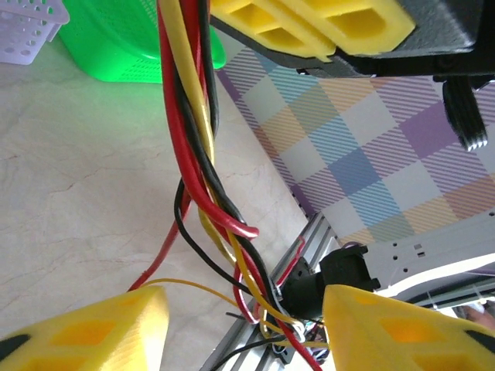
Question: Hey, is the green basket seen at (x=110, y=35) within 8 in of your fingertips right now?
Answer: No

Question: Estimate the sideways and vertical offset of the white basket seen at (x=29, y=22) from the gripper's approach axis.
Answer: Left 7.9 in, up 3.4 in

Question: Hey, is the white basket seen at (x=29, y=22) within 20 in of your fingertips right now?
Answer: Yes

